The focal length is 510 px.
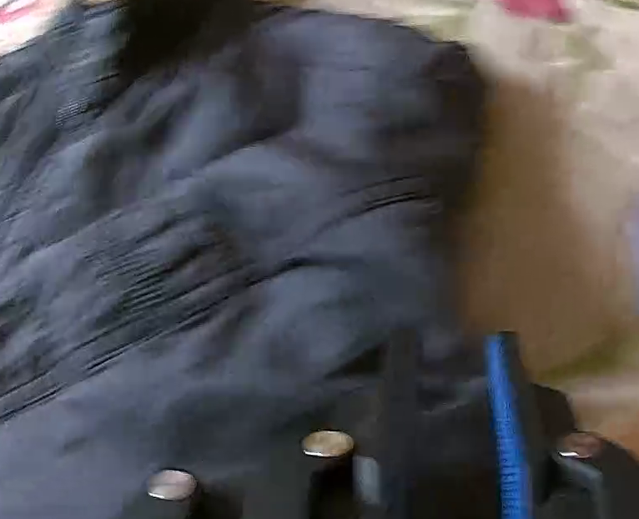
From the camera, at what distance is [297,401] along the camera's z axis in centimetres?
13.3

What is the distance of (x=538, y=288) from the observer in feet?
0.54

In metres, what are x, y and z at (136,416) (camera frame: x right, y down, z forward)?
(-0.054, 0.044, 0.137)

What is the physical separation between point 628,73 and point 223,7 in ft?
0.72

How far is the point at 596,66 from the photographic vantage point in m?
0.22

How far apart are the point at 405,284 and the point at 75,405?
0.11 m

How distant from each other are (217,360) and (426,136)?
4.39 inches

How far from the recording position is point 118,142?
0.21 metres

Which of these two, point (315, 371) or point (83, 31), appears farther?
point (83, 31)

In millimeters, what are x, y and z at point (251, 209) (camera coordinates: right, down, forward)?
(-24, -17, 179)

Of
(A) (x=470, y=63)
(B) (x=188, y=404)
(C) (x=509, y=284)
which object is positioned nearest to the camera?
(B) (x=188, y=404)

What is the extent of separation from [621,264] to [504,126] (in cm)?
8.1

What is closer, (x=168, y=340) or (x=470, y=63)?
(x=168, y=340)

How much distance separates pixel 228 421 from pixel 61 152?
0.16 meters

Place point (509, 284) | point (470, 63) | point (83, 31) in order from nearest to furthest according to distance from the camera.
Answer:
1. point (509, 284)
2. point (470, 63)
3. point (83, 31)

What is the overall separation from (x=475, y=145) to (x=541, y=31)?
113 millimetres

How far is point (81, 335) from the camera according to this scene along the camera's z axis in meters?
0.16

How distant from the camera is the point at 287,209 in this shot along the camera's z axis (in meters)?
0.18

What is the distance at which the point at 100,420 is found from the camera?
0.14 metres

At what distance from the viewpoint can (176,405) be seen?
136 millimetres

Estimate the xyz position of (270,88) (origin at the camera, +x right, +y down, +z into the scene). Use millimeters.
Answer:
(-24, -73, 216)

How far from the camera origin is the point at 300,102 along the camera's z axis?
21.0cm

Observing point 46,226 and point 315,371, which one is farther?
point 46,226
